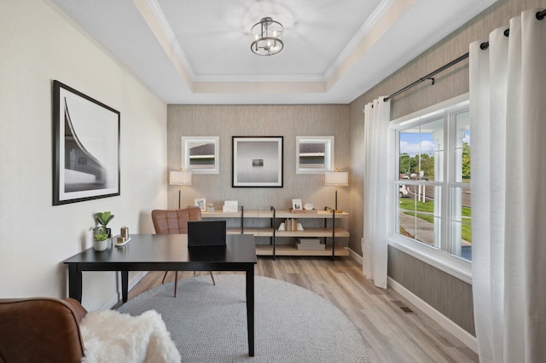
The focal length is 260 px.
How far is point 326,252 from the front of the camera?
410 cm

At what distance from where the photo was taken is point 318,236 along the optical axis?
408 cm

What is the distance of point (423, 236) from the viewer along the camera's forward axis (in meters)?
2.83

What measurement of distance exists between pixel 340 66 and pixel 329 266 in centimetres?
277

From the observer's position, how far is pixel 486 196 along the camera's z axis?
1801mm

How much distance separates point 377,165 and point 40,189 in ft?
10.5

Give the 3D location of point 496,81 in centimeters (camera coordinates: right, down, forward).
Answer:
(145, -65, 169)

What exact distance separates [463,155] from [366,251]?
1.68m

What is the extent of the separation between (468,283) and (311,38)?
2681 millimetres

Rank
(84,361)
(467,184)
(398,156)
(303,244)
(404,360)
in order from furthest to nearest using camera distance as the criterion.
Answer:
1. (303,244)
2. (398,156)
3. (467,184)
4. (404,360)
5. (84,361)

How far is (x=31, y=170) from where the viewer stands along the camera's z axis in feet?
5.43

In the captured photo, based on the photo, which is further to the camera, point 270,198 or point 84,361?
point 270,198

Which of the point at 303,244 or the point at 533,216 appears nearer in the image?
the point at 533,216

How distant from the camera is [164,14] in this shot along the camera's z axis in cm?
233

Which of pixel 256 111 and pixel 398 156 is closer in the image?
pixel 398 156

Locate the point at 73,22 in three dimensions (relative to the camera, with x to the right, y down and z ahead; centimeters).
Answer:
(-155, -124, 203)

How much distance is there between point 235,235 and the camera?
2660 millimetres

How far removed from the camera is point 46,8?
176cm

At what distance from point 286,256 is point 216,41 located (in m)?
3.20

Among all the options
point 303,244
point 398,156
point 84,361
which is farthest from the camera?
point 303,244

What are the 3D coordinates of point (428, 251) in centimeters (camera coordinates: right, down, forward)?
(156, 71, 261)

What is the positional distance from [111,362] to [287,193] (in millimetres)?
3517

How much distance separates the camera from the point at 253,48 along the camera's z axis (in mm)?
2809
